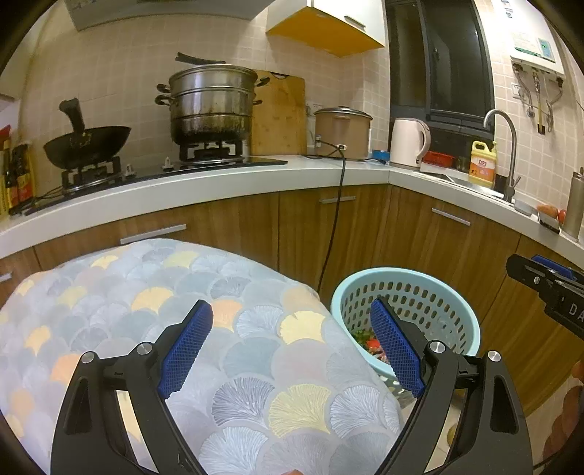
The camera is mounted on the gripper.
**Question:** Which lies at a shorter distance from the camera: point (x=268, y=399) or point (x=304, y=104)?
**Answer:** That would be point (x=268, y=399).

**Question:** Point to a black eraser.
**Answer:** There isn't a black eraser in this view.

**Question:** Point (x=393, y=219) nearer to the lens than the fan-patterned cloth at (x=146, y=292)?
**Answer:** no

